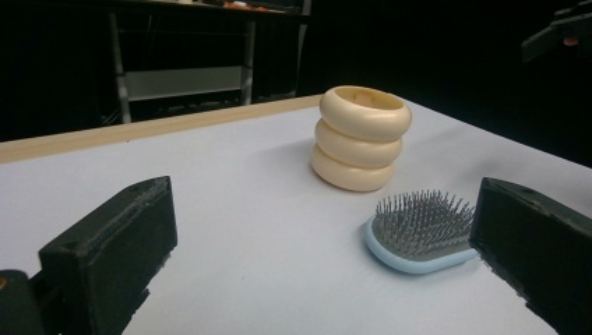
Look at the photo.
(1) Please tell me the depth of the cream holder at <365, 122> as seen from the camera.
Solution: 30.2 cm
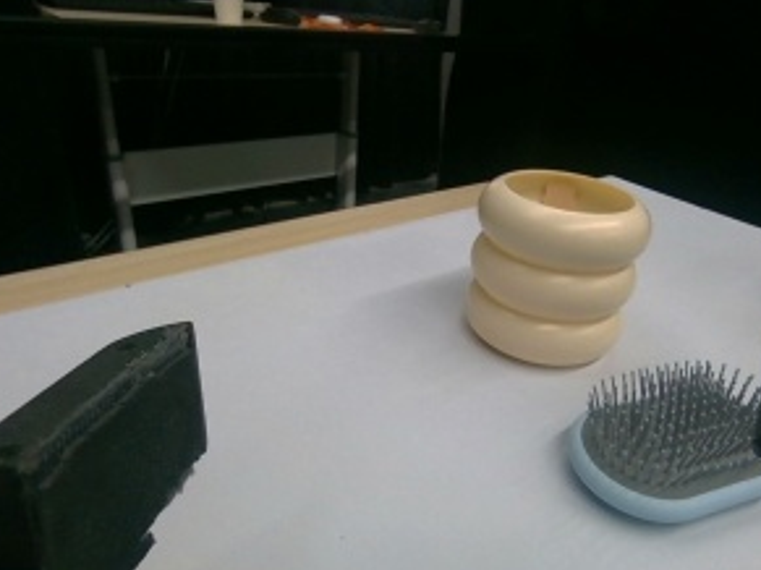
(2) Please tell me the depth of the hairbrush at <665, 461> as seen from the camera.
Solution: 25.2 cm
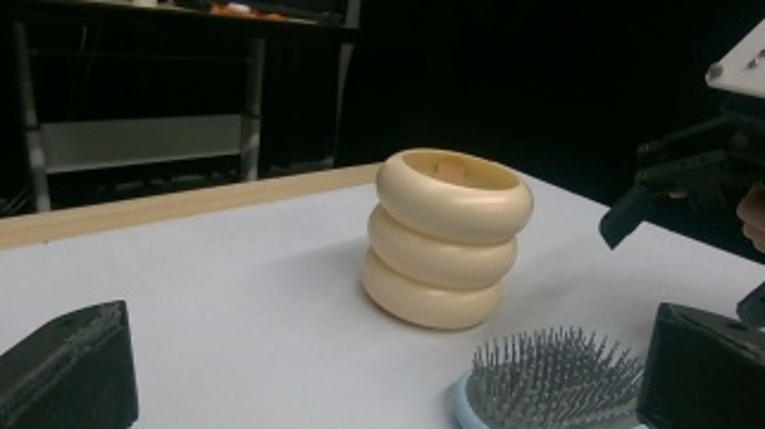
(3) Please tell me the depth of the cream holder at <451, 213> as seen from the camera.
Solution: 30.2 cm
